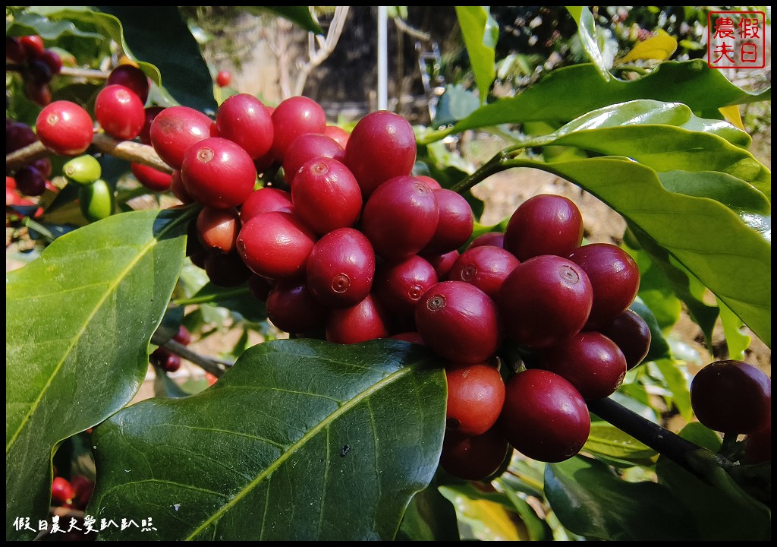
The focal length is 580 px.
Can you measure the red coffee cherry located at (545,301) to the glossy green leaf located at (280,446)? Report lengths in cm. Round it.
~5 centimetres.
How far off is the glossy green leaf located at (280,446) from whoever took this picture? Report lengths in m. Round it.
~0.09 metres.
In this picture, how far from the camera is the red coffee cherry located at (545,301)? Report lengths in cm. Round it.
~9 centimetres.
